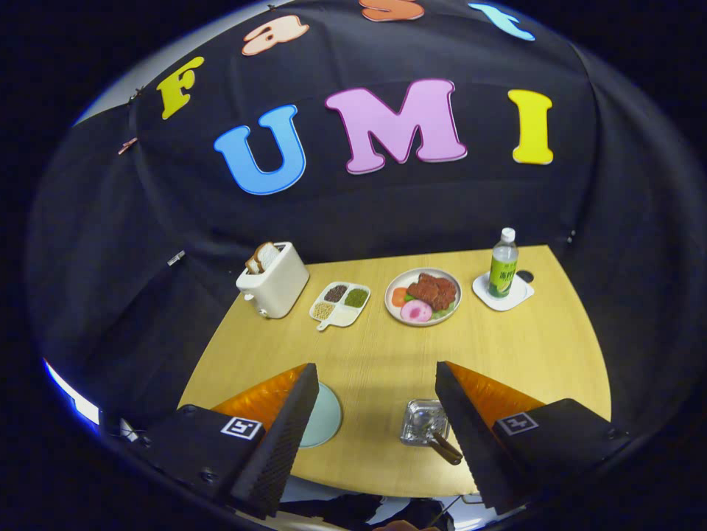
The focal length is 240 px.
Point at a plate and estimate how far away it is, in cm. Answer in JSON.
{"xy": [406, 279], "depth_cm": 71.6}
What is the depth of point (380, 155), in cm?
64.4
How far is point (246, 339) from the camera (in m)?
0.658
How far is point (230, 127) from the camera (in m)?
0.552
